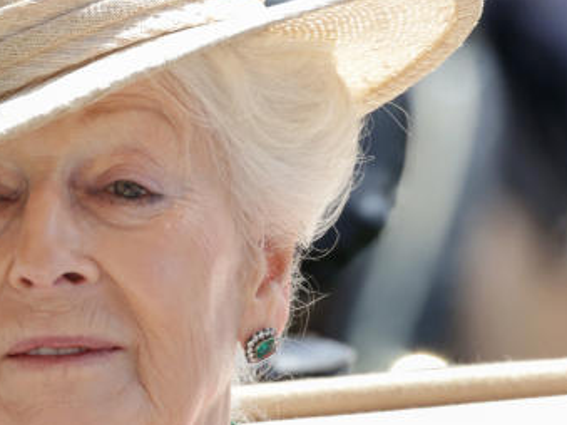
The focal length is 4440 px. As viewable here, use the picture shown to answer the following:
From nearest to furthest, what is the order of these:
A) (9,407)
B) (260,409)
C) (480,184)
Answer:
(9,407)
(260,409)
(480,184)

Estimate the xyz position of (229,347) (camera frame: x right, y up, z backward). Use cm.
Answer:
(-5, -12, -411)

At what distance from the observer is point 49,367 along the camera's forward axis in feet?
12.8

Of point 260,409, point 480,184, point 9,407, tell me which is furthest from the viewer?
point 480,184

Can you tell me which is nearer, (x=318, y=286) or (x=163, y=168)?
(x=163, y=168)

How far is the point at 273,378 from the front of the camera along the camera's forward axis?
18.5 ft

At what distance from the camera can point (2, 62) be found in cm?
389

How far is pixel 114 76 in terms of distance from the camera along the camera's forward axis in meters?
3.74

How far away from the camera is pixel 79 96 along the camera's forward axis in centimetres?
370

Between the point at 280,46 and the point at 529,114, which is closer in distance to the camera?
the point at 280,46

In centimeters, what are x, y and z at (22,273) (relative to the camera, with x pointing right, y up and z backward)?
(-23, -5, -388)

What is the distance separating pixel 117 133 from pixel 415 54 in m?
0.60

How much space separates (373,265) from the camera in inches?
339

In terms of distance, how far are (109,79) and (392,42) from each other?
0.73 m

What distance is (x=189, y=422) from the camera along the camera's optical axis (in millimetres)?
4025

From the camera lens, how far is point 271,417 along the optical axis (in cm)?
520

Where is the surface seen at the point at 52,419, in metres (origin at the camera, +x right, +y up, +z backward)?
(-0.20, -0.18, -3.86)

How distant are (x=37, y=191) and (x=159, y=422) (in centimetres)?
24

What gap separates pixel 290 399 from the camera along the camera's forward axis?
5.20 metres

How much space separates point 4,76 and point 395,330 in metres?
4.89

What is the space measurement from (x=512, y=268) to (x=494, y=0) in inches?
56.6

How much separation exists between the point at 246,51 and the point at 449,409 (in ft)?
3.88

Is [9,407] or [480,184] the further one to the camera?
[480,184]
